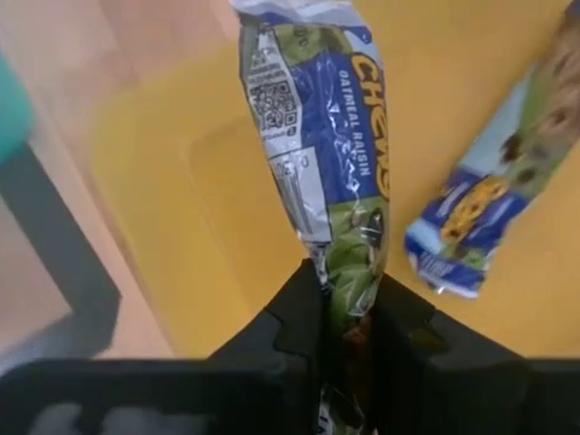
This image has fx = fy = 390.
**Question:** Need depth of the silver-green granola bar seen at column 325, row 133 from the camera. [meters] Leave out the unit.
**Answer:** 0.080

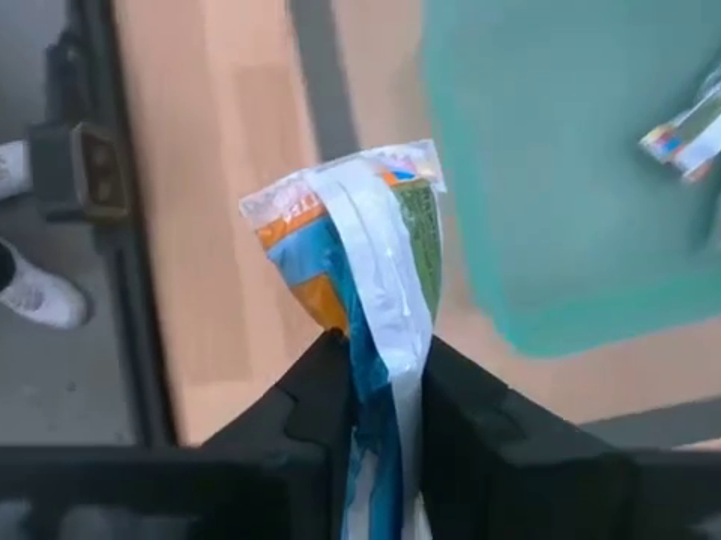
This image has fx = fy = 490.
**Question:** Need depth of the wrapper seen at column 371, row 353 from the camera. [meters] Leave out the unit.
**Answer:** 0.086

